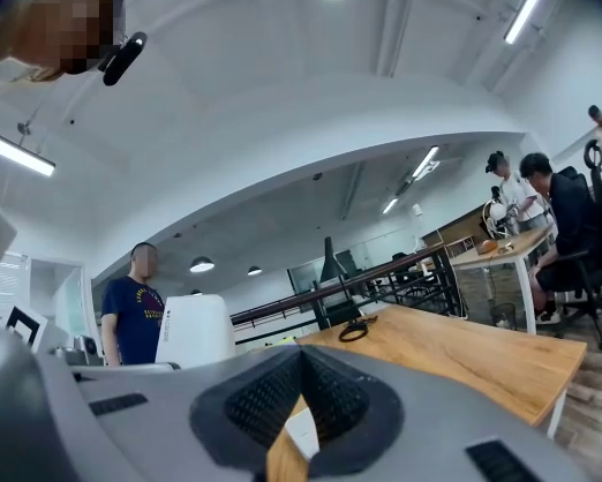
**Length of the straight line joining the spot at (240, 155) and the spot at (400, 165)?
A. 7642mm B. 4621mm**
B. 4621mm

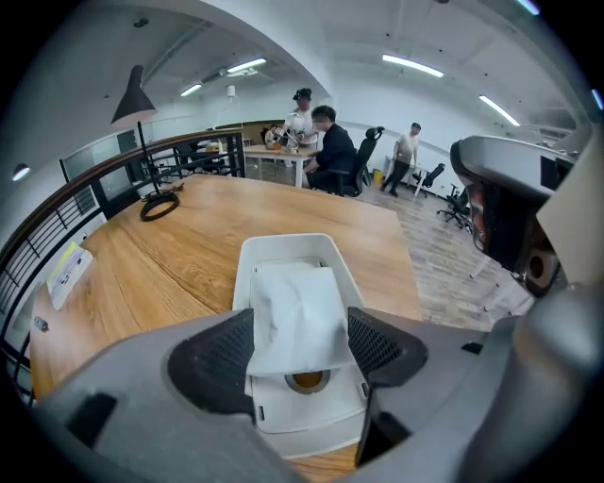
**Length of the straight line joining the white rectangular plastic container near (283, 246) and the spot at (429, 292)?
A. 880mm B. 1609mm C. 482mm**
B. 1609mm

